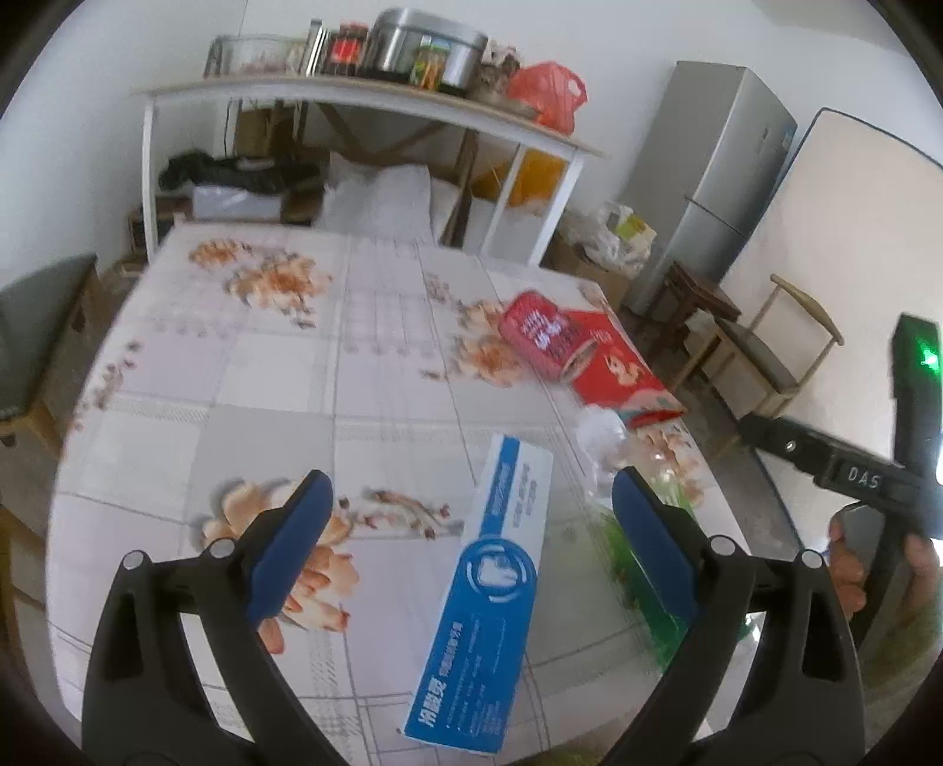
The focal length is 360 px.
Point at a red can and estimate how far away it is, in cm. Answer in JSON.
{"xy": [541, 333], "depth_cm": 34.4}
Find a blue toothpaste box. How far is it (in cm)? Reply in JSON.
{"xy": [472, 644], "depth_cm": 13.4}
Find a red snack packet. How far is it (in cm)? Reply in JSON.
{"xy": [617, 381], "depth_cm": 40.5}
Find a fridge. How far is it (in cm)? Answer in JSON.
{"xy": [702, 179], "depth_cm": 131.6}
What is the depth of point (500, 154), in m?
1.653
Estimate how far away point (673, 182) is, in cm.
150.3
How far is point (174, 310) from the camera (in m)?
0.271
